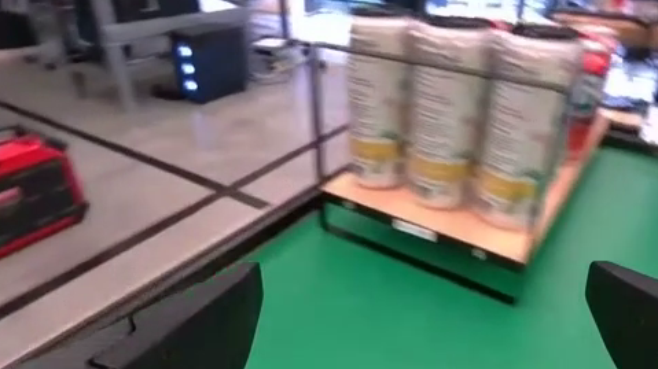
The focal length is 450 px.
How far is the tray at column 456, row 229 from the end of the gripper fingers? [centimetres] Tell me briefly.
27.3 centimetres, roughly.
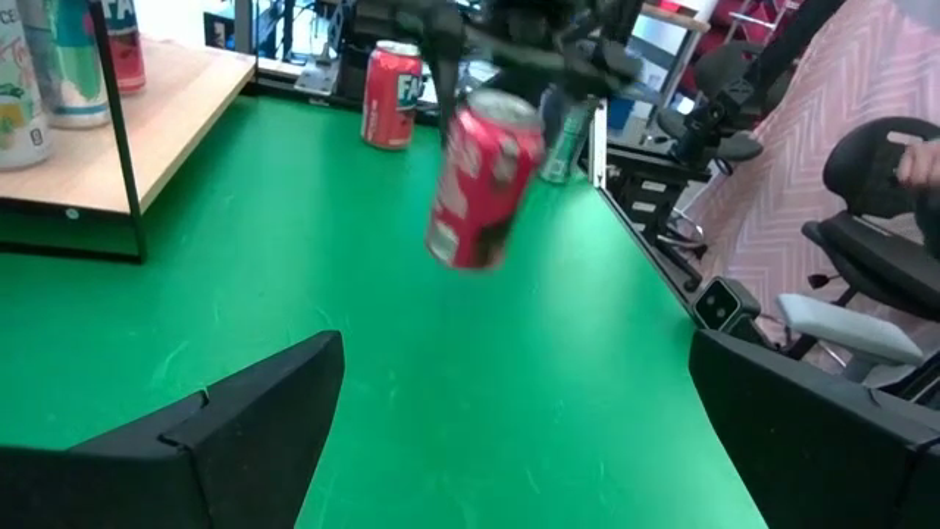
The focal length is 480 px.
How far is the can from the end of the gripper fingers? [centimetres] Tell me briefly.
23.4 centimetres, roughly.
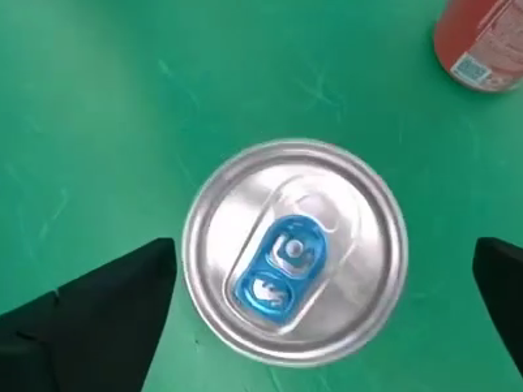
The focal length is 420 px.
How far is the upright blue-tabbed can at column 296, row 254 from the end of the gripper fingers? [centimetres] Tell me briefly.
1.1 centimetres, roughly.
